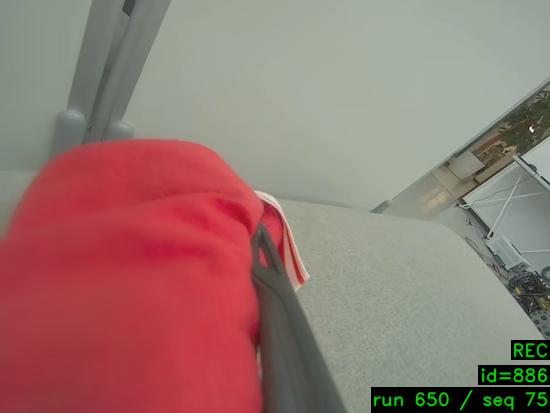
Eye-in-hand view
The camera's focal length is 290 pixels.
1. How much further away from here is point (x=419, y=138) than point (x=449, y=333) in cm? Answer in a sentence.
Point (x=419, y=138) is 48.0 centimeters farther back.
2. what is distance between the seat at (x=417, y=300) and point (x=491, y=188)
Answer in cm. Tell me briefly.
Roughly 325.7 centimeters in a straight line.
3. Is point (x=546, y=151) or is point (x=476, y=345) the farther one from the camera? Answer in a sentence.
Point (x=546, y=151) is farther.
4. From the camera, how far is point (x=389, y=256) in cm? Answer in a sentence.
It's roughly 39.4 centimeters from the lens.
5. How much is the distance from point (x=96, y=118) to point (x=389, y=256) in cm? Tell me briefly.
Somewhere around 46.4 centimeters.
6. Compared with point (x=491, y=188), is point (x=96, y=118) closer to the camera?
Yes
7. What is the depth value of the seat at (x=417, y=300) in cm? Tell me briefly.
35.4 centimeters from the camera.
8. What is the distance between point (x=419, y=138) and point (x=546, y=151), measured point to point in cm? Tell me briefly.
277.1 centimeters
